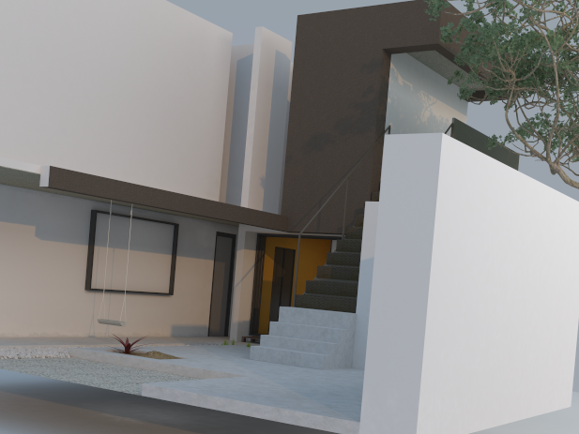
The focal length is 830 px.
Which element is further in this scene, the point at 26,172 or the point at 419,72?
the point at 419,72

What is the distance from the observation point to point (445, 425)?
6.46 metres

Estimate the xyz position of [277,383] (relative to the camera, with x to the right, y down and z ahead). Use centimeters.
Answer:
(-13, 172, 844)

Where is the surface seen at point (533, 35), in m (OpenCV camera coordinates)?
(3.22, -2.39, 11.13)

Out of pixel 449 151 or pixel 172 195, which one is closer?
pixel 449 151

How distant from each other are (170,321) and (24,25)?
18.0 feet

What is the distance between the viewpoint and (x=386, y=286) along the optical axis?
20.7ft

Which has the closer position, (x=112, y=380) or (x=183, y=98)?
(x=112, y=380)

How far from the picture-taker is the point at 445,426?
254 inches

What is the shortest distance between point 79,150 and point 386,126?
496 cm

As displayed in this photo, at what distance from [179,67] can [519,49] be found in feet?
21.1

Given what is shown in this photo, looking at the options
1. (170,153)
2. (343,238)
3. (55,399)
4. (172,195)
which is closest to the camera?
(55,399)

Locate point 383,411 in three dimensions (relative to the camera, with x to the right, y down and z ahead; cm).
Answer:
(72, 148, 620)

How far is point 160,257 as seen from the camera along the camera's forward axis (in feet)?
48.2

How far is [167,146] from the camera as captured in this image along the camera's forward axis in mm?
14822

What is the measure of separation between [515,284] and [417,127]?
758 cm

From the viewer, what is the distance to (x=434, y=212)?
20.3ft

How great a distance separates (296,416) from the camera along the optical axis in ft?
21.8

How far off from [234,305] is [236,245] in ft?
5.17

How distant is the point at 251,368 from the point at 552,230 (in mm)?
3796

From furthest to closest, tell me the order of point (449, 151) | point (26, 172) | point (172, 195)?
point (172, 195) → point (26, 172) → point (449, 151)

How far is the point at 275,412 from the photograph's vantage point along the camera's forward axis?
22.2ft

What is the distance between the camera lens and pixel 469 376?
22.4ft
